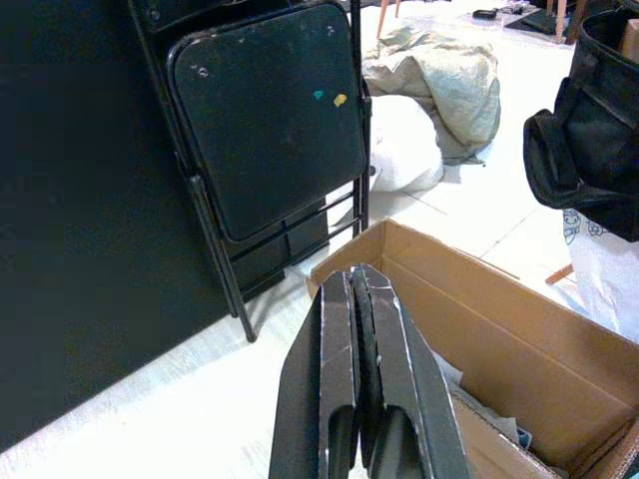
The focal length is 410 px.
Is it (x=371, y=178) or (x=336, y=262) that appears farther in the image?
(x=371, y=178)

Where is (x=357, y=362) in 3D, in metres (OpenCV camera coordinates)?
(0.006, 0.022, 0.074)

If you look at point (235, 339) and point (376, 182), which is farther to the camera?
point (376, 182)

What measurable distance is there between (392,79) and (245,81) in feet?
2.614

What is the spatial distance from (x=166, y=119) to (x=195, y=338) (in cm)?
61.1

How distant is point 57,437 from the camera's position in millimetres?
893

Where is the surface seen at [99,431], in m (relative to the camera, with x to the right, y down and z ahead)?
(-0.485, 0.418, 0.892)

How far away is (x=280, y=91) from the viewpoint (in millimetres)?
732

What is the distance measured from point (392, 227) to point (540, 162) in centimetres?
31.9

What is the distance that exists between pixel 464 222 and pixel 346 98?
644mm

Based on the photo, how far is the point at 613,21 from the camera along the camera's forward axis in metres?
0.729

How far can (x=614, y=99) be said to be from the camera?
25.34 inches

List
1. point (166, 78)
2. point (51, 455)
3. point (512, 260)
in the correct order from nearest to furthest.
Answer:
1. point (166, 78)
2. point (51, 455)
3. point (512, 260)

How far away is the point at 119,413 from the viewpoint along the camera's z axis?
916mm

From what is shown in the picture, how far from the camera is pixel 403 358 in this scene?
0.072 metres

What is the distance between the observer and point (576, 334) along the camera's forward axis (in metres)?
0.545

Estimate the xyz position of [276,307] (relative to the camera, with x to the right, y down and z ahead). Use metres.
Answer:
(-0.123, 0.182, 1.098)

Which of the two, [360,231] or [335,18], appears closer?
[335,18]

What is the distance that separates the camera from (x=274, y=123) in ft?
2.464

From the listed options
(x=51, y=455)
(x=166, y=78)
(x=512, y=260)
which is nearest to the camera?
(x=166, y=78)

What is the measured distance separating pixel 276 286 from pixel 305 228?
0.187 meters

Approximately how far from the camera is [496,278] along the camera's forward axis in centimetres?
59.5

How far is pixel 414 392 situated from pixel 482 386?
2.557ft
